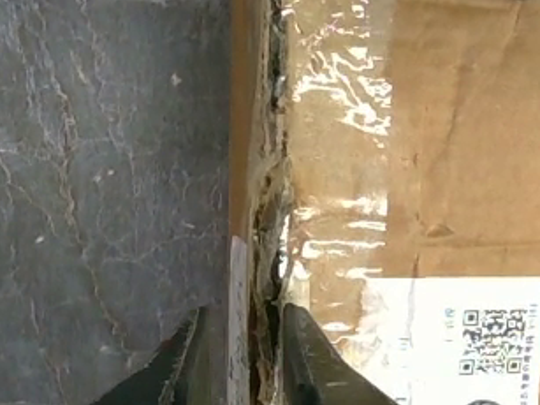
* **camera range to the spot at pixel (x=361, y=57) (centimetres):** 15
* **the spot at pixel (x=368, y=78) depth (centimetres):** 15
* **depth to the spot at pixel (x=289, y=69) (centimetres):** 14
